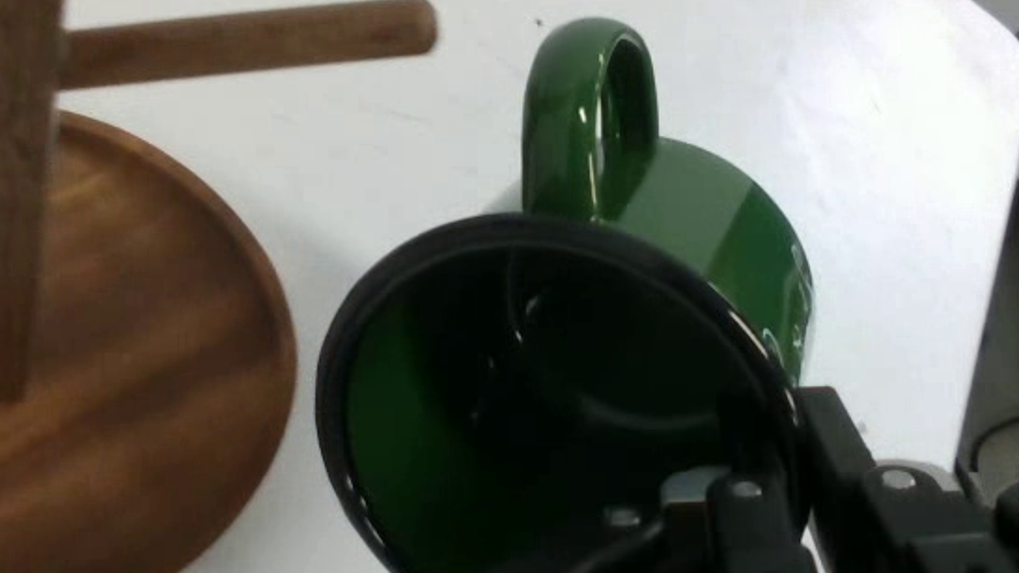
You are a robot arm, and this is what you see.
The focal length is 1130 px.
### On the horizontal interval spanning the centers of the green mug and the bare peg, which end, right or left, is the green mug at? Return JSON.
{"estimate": "right"}

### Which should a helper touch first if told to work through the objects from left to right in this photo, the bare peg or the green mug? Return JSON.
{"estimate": "the bare peg"}

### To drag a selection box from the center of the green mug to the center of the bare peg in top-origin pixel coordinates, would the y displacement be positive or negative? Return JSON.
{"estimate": "negative"}

